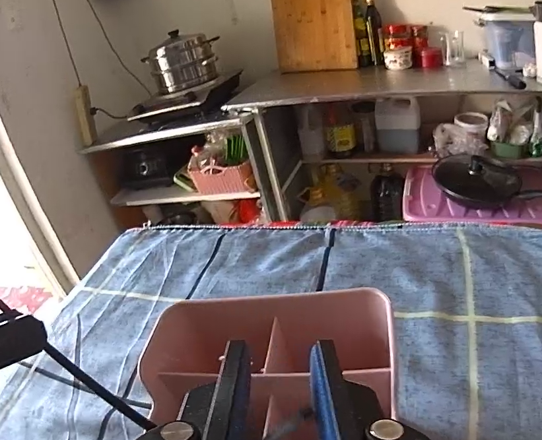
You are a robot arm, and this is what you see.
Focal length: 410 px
- Check whether the distance from the camera to the spot at pixel (84, 150) exceeds 0.92 m. Yes or no?
- yes
- Check whether the distance from the camera to the spot at pixel (156, 265) exceeds 0.29 m. Yes or no?
- yes
- Check whether the distance from the camera to the spot at pixel (486, 127) exceeds 2 m. Yes or no?
- no
